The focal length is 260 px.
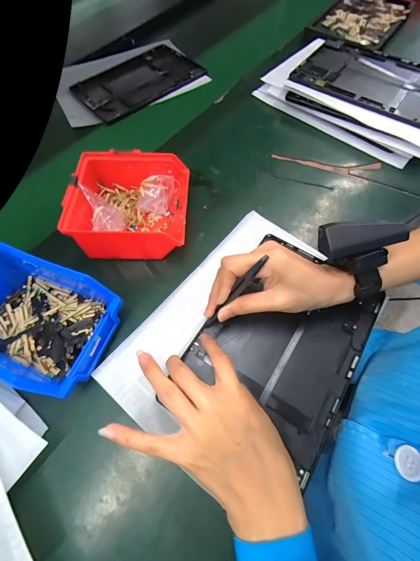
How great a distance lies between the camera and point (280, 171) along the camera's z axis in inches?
15.70

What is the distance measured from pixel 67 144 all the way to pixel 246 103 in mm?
332

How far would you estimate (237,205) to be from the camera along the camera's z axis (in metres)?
0.38

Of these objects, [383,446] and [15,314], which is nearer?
[383,446]

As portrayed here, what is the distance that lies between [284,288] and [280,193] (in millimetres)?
200

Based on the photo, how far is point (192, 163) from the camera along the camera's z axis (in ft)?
1.32

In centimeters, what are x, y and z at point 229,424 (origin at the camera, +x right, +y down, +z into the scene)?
(1.5, 11.0, 20.0)

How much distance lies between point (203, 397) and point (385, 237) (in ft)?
0.69

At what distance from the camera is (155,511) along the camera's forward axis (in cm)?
22.7

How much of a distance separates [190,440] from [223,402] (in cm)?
3.7

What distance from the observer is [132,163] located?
0.33m

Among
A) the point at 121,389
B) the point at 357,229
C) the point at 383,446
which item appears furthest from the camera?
the point at 121,389

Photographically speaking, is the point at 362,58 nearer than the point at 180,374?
No

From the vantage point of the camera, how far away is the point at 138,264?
0.33 metres

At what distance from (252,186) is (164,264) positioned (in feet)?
0.59

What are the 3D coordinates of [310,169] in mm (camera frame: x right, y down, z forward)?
(153, -168, 397)

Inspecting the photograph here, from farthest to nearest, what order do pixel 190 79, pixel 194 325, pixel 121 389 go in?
pixel 190 79 → pixel 194 325 → pixel 121 389

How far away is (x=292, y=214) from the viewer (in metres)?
0.36

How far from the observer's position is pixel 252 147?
1.397ft

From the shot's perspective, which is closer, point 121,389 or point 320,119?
point 121,389

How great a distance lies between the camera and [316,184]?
38.3 centimetres

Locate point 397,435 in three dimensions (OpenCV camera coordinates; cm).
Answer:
(13.3, 10.9, 18.5)

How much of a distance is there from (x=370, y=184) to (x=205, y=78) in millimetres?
375
